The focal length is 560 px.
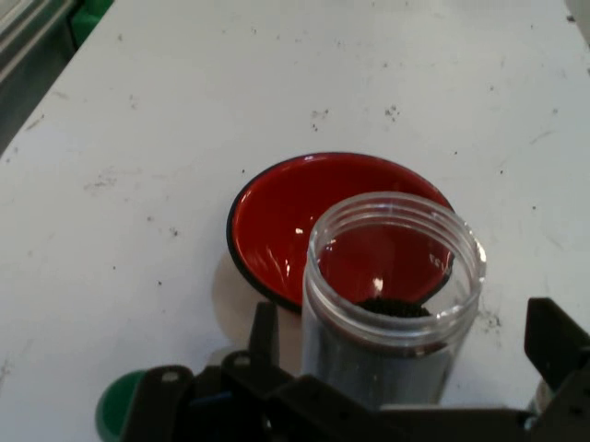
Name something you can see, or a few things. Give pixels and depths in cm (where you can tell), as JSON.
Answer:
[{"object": "green cap", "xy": [120, 409]}, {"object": "empty red bowl", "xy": [304, 213], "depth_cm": 43.8}, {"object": "jar", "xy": [392, 304]}]

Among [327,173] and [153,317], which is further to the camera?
[327,173]

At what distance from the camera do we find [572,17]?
0.720 m

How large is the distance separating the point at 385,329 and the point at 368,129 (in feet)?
1.281

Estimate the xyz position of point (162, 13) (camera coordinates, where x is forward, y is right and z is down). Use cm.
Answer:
(72.4, -17.0, -26.9)

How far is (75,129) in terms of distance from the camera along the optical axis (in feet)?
1.799

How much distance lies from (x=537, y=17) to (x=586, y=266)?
42.3 centimetres

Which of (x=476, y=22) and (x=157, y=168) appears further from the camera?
(x=476, y=22)

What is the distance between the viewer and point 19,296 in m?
0.407

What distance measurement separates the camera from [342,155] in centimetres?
43.5

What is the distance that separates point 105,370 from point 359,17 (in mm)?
547

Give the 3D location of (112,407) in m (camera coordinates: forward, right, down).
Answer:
(0.240, -0.077, 0.079)

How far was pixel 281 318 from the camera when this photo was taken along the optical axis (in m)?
0.393

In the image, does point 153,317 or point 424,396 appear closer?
point 424,396

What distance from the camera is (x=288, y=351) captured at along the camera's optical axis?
37.5cm

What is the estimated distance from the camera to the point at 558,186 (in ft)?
1.622

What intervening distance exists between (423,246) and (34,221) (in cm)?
35.0

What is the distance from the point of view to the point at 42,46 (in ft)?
2.740
